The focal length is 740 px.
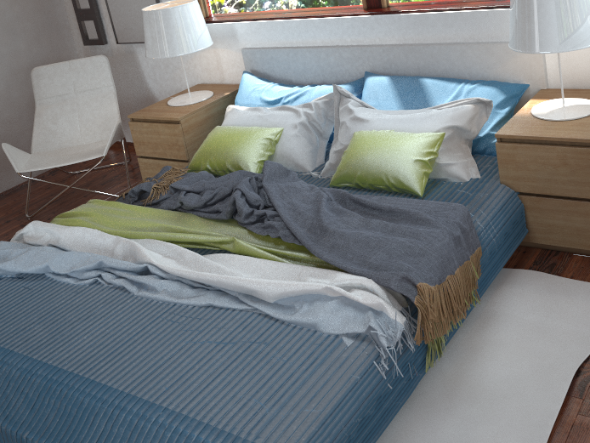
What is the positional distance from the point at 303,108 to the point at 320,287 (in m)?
1.58

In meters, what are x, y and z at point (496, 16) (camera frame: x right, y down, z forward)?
(0.97, -0.97, 3.42)

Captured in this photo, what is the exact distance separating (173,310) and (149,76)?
9.13 ft

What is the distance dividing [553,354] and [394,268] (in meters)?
0.62

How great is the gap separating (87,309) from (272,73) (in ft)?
6.66

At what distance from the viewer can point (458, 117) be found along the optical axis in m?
3.26

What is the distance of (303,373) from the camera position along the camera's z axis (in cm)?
225

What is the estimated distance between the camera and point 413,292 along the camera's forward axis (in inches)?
91.7

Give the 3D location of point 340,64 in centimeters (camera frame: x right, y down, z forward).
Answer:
(25, -86, 405)

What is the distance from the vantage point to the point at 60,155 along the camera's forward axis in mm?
4780

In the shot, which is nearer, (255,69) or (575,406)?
(575,406)

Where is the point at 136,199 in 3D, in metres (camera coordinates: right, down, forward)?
(-0.75, -0.11, 3.63)

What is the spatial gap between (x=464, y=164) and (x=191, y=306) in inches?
51.9

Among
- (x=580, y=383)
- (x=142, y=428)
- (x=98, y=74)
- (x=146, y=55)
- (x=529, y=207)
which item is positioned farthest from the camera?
(x=98, y=74)

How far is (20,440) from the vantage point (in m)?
2.44

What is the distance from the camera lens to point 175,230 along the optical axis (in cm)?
313

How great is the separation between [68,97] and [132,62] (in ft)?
1.71

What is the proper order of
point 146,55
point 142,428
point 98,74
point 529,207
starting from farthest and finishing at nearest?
1. point 98,74
2. point 146,55
3. point 529,207
4. point 142,428

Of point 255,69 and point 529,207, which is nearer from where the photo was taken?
point 529,207

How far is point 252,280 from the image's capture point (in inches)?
101

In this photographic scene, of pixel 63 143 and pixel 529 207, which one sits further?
pixel 63 143

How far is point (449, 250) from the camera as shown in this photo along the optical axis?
8.26 feet

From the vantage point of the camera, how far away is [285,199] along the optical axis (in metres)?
3.01
